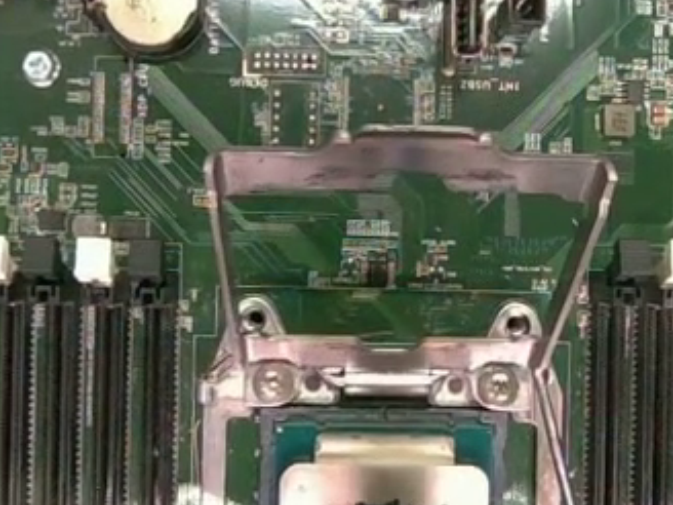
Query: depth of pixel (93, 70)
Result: approximately 174 millimetres
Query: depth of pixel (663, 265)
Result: approximately 160 millimetres
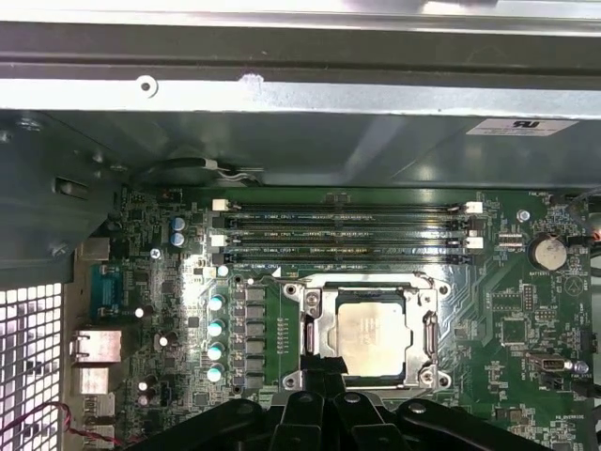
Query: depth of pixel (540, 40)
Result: approximately 83 millimetres
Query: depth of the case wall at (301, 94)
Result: approximately 82 millimetres
